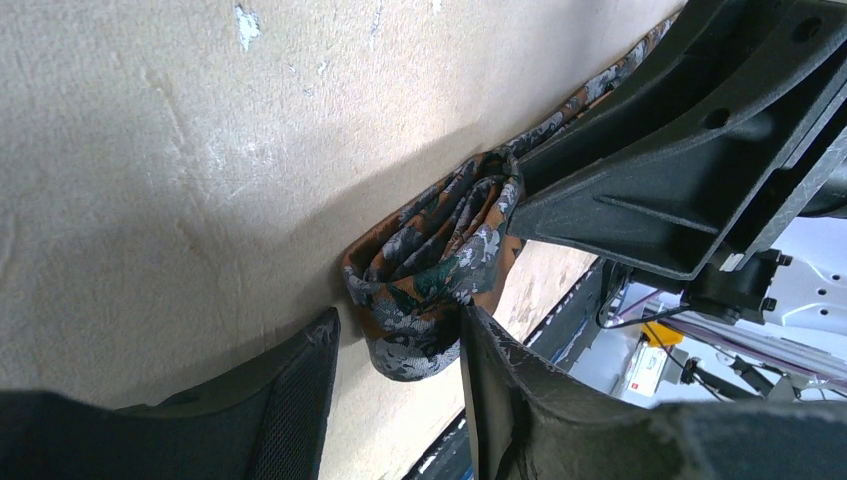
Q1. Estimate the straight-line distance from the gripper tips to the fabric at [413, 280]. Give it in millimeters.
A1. 18 millimeters

